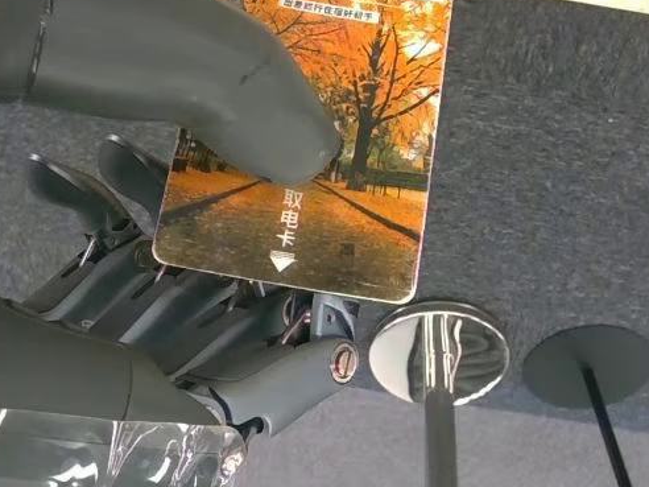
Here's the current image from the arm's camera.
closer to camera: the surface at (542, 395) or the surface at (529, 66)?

The surface at (529, 66)

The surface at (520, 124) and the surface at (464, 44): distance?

16.2 cm

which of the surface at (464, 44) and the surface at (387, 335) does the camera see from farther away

The surface at (387, 335)

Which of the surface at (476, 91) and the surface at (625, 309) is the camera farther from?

The surface at (625, 309)

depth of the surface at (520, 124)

90.6 cm

